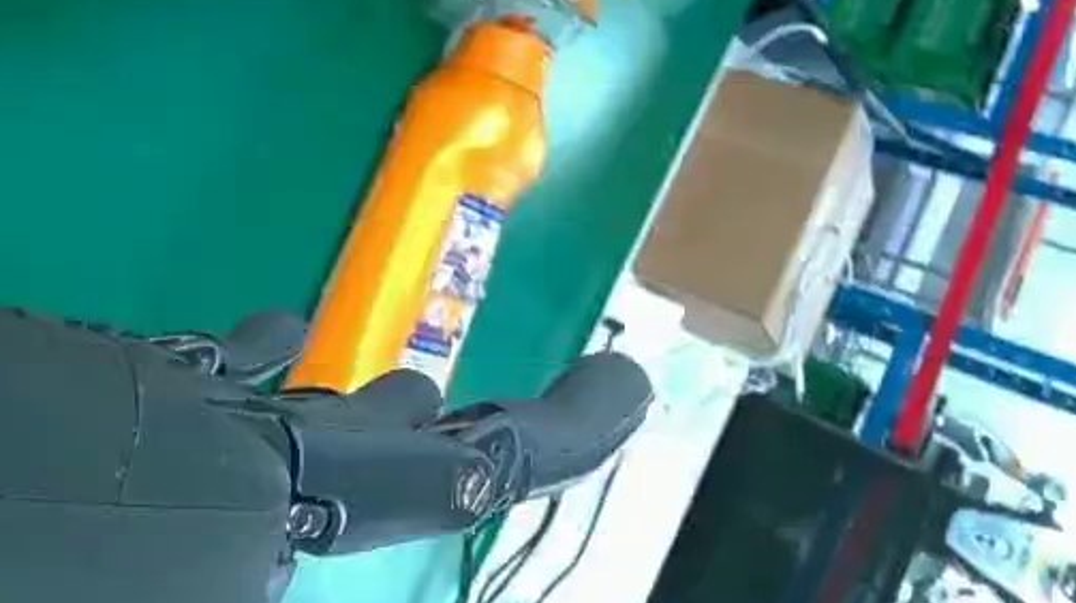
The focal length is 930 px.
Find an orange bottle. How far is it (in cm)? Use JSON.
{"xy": [471, 142], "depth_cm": 44.2}
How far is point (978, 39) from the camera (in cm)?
216.6
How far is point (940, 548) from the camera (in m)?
3.25
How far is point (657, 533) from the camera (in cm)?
109.8
